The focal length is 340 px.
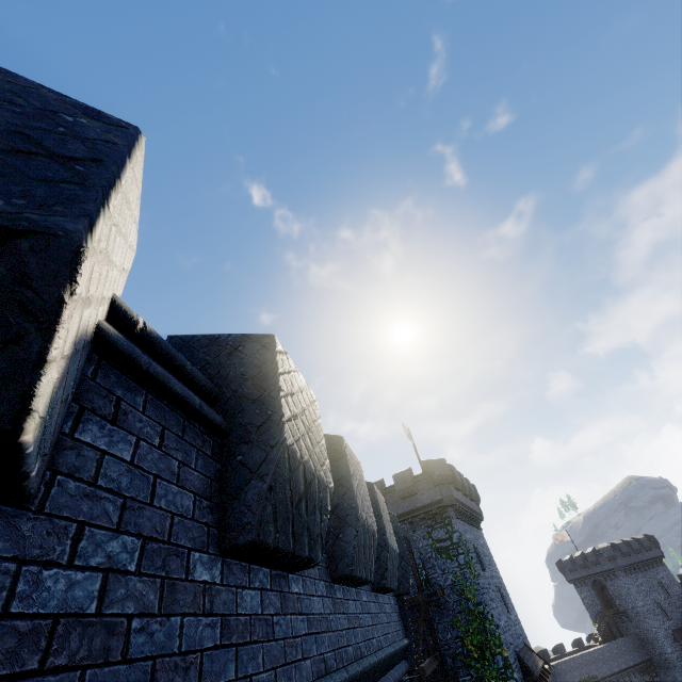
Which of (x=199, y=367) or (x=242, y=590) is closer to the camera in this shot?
(x=242, y=590)

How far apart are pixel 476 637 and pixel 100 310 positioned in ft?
88.6

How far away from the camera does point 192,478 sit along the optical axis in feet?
7.24

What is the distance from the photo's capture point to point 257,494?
2.37 m

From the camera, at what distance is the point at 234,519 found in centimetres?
230

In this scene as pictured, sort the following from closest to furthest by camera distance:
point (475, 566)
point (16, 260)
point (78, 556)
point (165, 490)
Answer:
1. point (16, 260)
2. point (78, 556)
3. point (165, 490)
4. point (475, 566)

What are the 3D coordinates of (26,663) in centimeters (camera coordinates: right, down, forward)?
(-100, 103, 109)

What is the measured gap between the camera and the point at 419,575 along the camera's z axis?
23.1 metres

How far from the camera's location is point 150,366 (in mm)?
2033

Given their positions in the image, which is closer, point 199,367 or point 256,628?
point 256,628

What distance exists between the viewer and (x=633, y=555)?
5241 cm

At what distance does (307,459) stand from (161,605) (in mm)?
1474

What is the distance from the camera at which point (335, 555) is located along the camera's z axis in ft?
14.1

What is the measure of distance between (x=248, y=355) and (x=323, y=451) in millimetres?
1343

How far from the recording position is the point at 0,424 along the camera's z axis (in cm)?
92

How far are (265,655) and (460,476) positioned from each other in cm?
3015

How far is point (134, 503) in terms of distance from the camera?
1703mm

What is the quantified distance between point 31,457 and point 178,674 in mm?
1354

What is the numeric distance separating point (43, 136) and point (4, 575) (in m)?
1.66

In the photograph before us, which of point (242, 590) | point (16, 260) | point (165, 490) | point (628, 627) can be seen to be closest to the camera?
point (16, 260)

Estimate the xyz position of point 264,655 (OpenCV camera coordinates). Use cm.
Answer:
(-52, 216, 234)

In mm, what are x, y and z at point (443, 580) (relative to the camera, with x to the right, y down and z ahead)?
(6743, 15686, 22359)

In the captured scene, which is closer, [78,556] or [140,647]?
[78,556]
